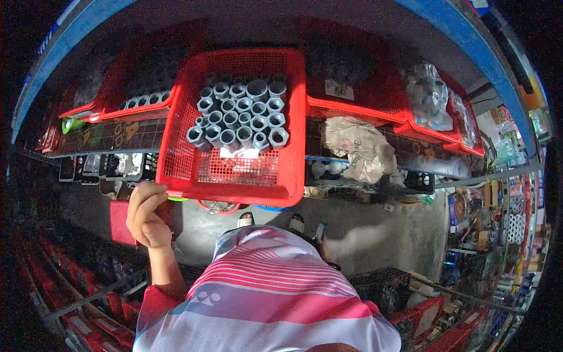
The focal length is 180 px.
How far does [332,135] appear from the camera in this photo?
1.315 ft

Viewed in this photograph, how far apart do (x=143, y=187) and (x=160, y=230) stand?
2.25 inches

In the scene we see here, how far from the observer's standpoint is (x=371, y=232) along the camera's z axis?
1326 millimetres

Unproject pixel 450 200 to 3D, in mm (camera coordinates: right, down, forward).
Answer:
(2173, 234, 1556)

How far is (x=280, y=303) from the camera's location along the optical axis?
0.18 metres

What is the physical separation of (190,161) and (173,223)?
1.03 m

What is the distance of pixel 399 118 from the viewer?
342mm

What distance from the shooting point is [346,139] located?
0.39 metres

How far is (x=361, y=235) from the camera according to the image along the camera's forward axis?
1.32 metres

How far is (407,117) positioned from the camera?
1.121 feet

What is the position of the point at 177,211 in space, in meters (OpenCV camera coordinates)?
(-0.763, 0.216, 1.145)

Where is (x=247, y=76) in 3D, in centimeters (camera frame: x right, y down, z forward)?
(-7.9, -24.0, 35.6)

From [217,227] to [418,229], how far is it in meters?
1.86

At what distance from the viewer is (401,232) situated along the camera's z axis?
4.440 ft

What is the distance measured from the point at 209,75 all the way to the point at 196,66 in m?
0.06

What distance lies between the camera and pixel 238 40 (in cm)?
35.3

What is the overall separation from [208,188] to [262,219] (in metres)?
0.94

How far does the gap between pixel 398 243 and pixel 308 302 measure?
1.59 meters
